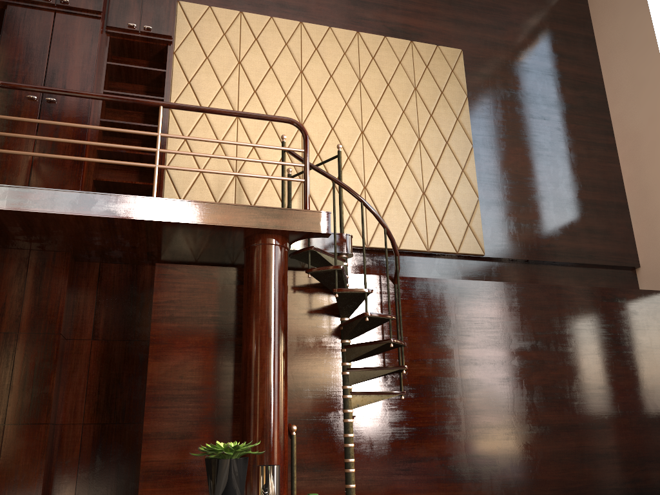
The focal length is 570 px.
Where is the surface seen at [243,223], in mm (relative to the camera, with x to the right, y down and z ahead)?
(-581, -162, 3834)

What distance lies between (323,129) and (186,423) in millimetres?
2961

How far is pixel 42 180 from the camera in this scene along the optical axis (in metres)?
4.16

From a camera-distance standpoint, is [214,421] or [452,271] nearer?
[214,421]

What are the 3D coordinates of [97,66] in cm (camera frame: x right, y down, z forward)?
(-187, -145, 458)

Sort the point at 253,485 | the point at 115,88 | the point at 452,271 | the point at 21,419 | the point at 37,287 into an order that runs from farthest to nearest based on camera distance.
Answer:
1. the point at 452,271
2. the point at 115,88
3. the point at 37,287
4. the point at 21,419
5. the point at 253,485

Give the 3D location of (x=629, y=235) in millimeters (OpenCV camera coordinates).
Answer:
(3211, -128, 6131)

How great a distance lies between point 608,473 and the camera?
4547 millimetres

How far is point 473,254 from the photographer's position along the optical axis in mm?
5509

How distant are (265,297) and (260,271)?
0.60ft

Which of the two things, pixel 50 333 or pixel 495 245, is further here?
pixel 495 245

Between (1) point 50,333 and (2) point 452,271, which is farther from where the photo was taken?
(2) point 452,271

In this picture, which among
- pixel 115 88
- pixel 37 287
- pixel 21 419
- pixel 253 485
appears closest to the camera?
pixel 253 485

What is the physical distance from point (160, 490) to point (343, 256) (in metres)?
2.07

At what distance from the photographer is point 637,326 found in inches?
199

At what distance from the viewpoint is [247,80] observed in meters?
5.39

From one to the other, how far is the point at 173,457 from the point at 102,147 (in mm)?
2633

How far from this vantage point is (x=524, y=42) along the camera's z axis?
21.6ft

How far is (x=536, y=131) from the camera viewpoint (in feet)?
20.4

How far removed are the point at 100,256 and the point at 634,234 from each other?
5.34m

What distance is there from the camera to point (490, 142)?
236 inches

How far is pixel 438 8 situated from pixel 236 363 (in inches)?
181

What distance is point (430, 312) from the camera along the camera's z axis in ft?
14.9
